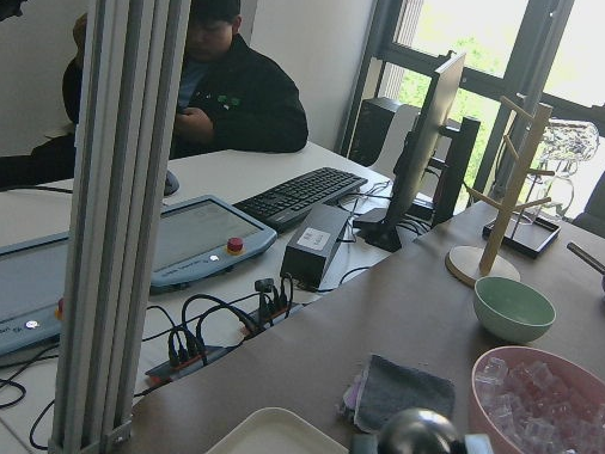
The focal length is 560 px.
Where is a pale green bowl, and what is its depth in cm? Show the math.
Pixel: (525, 323)
Endpoints: (474, 292), (548, 329)
Size in the image = sqrt((548 - 474)**2 + (329 - 292)**2) = 83 px
Actual size ~ 12.8 cm
Distance = focal length * actual size / size in the image = 560 * 12.8 / 83 = 86.4 cm
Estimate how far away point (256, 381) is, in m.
0.656
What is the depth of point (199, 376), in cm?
63.9
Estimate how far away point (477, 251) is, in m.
1.125
